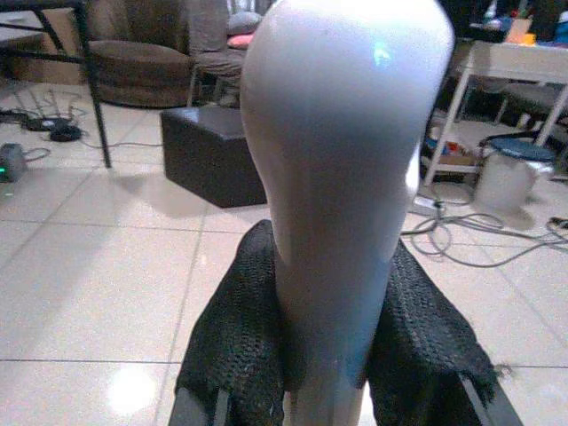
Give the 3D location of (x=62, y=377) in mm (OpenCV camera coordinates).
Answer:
(-469, 342, 748)

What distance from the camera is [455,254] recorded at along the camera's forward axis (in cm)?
124.7

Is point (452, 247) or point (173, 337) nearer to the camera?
point (173, 337)

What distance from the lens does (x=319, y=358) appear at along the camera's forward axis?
0.209 feet

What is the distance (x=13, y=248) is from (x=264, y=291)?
1257mm

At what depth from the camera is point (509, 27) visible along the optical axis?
54.85 inches

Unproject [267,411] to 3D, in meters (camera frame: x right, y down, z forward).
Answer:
(-0.003, 0.030, 0.054)

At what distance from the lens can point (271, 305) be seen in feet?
0.205

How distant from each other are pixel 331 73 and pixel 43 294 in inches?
42.66

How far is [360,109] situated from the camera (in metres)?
0.063

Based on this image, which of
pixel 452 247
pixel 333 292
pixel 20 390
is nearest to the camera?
pixel 333 292

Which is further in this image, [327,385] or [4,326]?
[4,326]

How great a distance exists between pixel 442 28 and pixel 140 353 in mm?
895

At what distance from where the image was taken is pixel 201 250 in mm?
1119

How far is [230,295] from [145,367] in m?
0.845

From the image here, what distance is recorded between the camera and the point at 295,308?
2.39 inches

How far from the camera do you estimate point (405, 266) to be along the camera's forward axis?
70mm

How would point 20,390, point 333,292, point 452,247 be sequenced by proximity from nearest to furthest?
point 333,292, point 20,390, point 452,247

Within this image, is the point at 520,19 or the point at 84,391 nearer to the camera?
the point at 84,391

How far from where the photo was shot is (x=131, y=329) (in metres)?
0.857

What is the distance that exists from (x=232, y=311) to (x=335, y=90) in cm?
4.2

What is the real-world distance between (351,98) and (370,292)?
33mm

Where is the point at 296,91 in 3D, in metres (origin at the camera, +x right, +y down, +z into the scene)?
(0.002, -0.022, 0.064)
